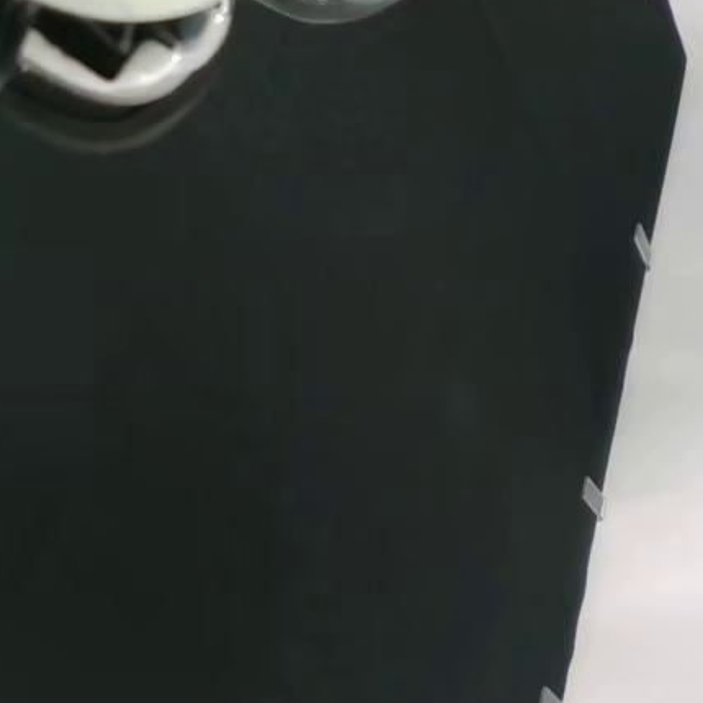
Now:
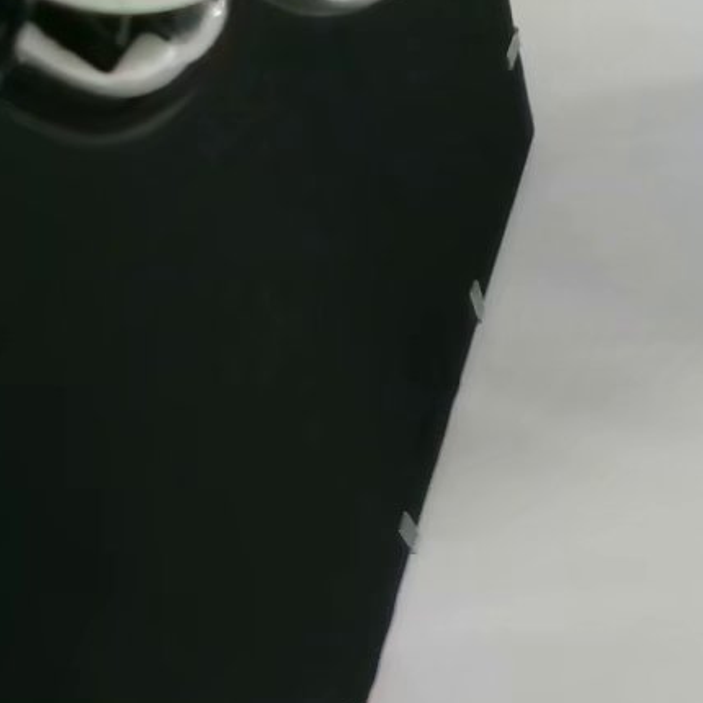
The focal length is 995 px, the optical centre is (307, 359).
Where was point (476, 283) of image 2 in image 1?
[640, 227]
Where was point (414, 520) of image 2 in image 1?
[598, 486]
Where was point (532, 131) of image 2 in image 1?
[684, 59]
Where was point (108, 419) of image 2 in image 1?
[266, 403]
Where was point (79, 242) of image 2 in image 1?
[217, 226]
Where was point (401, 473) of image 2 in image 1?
[578, 436]
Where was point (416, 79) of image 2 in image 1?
[551, 18]
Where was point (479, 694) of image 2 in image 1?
[690, 663]
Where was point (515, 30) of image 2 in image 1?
out of view
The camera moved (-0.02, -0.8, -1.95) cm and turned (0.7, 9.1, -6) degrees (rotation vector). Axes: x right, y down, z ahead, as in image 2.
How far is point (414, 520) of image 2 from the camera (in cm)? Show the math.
Match in image 1: (598, 486)
Lens distortion: small
With the camera's turn undone = (598, 486) rotated by (-0.7, -9.1, 6) degrees = (419, 515)
Parallax in x = 419 - 414 = 5 px, too small to triangulate
Depth ~ 85.1 cm
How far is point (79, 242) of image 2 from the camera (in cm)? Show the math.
Match in image 1: (217, 226)
Lens distortion: small
With the camera's turn undone = (217, 226) rotated by (-0.7, -9.1, 6) degrees = (69, 218)
Parallax in y = 218 - 242 = -24 px
Pixels from centre = 218 - 359 = -141 px
Depth = (focal length * move down - pixels from centre * move ahead) / parallax = (995 * (-0.8) - (-141) * (-1.95)) / (-24) = (-796 - 274.95) / (-24) = -1070.95 / (-24) = 44.6 cm
